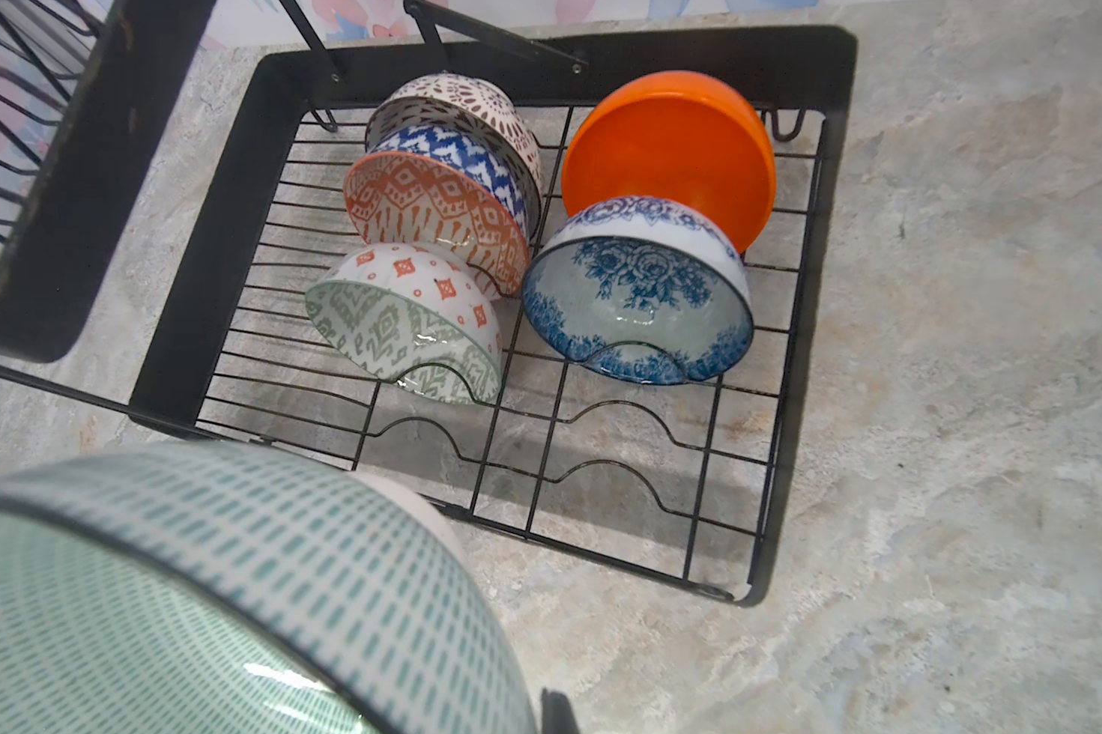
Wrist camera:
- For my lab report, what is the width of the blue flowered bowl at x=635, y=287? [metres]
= 0.115
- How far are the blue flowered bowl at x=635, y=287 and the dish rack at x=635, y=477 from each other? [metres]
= 0.109
